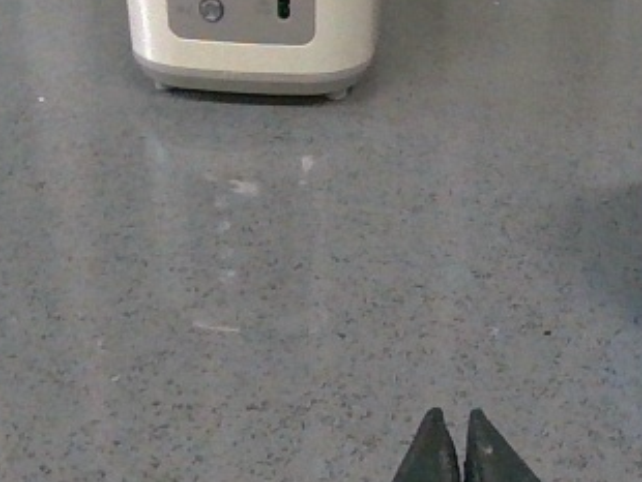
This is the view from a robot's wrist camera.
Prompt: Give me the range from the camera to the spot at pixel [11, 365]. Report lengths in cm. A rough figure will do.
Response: 32 cm.

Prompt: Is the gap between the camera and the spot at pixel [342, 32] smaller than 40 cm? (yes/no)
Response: no

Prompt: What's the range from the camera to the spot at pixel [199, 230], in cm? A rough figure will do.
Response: 40 cm or so.

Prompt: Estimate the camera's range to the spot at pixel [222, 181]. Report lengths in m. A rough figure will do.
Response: Its depth is about 0.44 m.

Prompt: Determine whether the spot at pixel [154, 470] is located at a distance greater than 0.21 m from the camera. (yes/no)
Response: yes

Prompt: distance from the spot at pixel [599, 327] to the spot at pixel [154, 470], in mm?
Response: Estimated: 189 mm.

